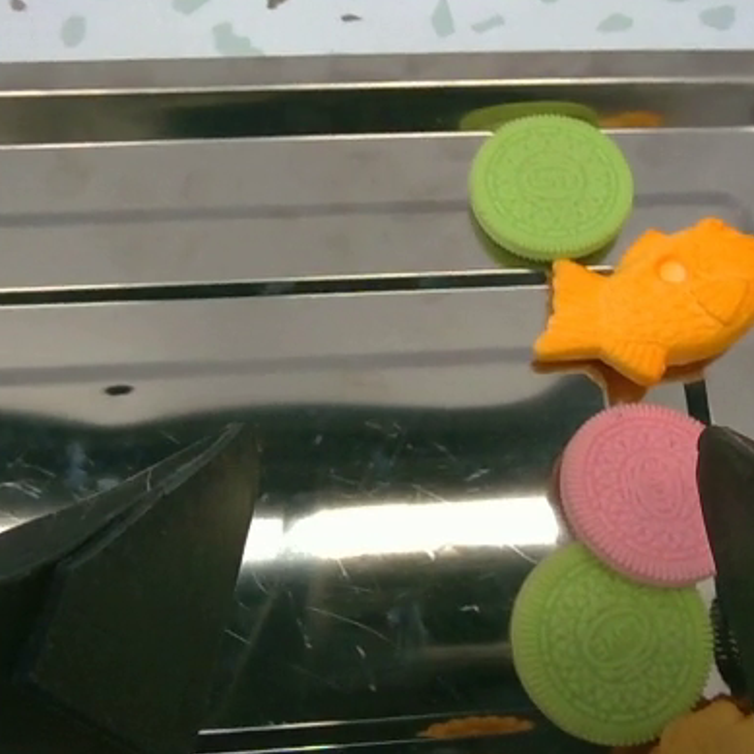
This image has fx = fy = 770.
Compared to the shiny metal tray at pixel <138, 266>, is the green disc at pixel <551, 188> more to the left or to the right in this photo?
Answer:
Right.
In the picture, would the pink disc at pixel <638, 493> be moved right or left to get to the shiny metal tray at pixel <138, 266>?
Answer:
Left.
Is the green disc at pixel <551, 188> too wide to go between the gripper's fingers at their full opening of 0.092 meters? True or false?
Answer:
False.
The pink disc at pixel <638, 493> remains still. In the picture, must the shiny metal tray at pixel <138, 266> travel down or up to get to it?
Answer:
Down.
